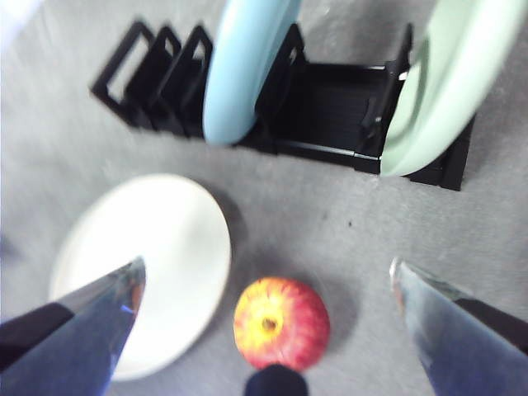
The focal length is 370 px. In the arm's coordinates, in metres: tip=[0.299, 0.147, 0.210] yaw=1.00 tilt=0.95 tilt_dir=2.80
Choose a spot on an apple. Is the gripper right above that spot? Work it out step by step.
Apple: pixel (281, 326)
Going straight down, the gripper lands at: (344, 352)
Offset right in the picture ≈ -0.034 m
Offset up in the picture ≈ 0.010 m
Picture right, in the arm's axes = (cos(yaw), sin(yaw)) = (cos(1.00), sin(1.00)) = (0.540, 0.841)
Picture up, in the arm's axes = (-sin(yaw), cos(yaw)) = (-0.841, 0.540)
Move = offset right × picture right + offset up × picture up = -0.034 × (0.540, 0.841) + 0.010 × (-0.841, 0.540) = (-0.027, -0.023) m
Target = tip + move = (0.299, 0.147) + (-0.027, -0.023) = (0.272, 0.124) m
Length of the move = √((-0.027)² + (-0.023)²) = 0.035 m
Lined up (within 0.02 m)? 0.035 ≥ 0.02, so no
